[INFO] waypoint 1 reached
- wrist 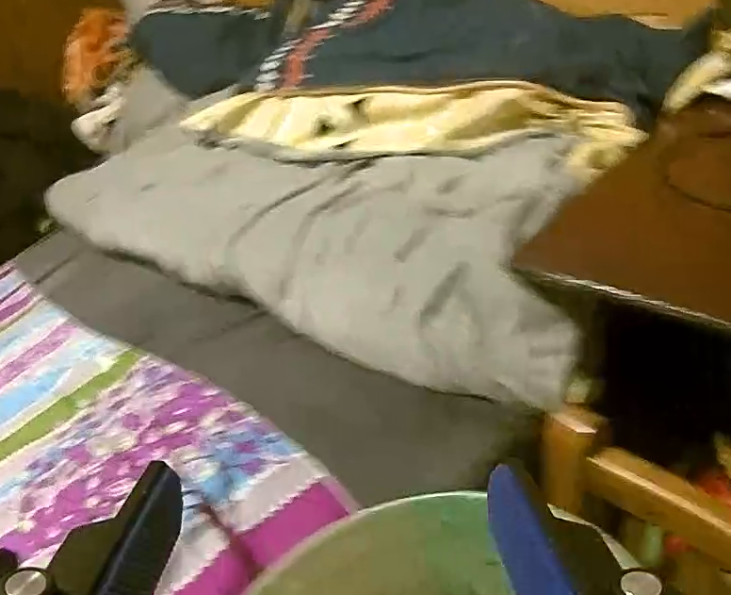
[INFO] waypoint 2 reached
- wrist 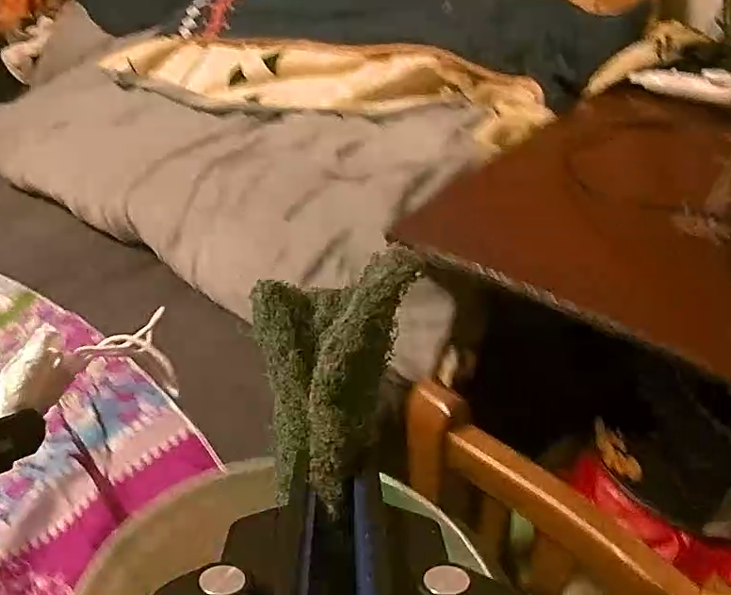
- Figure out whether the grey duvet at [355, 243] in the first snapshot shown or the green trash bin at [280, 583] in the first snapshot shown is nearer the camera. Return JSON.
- {"result": "green trash bin"}
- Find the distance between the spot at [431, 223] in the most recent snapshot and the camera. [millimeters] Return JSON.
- {"result_mm": 437}
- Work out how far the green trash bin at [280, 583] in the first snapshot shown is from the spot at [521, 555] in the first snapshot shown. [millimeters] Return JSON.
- {"result_mm": 243}
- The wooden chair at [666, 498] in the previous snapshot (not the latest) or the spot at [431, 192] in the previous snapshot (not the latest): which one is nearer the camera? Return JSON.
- {"result": "wooden chair at [666, 498] in the previous snapshot (not the latest)"}
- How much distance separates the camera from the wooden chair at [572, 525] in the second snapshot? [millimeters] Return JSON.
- {"result_mm": 295}
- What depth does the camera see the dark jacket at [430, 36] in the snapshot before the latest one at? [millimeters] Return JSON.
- {"result_mm": 806}
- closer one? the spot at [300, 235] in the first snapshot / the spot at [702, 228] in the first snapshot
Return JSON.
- {"result": "spot at [702, 228] in the first snapshot"}
